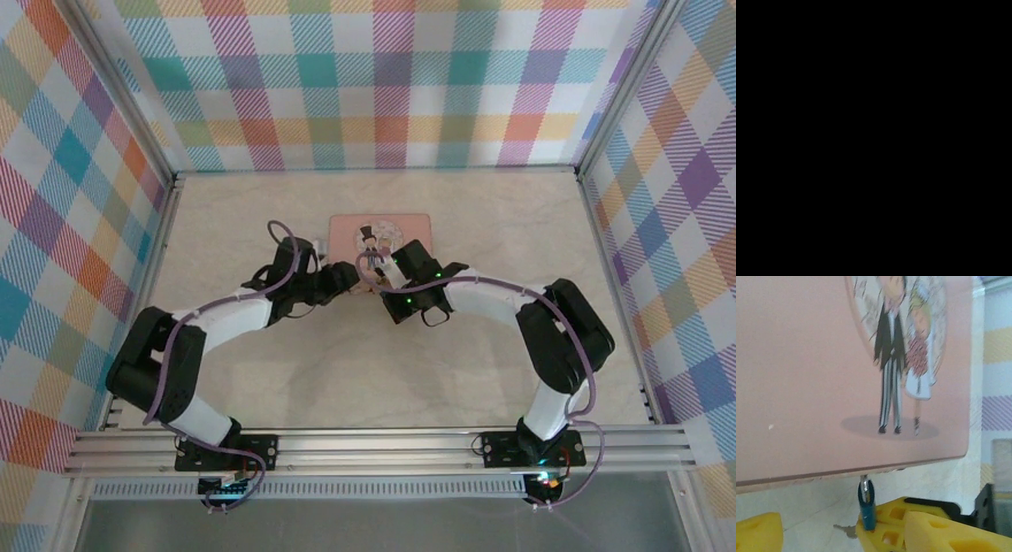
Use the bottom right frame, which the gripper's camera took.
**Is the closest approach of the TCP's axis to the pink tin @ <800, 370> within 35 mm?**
Nope

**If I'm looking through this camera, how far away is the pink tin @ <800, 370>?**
85 mm

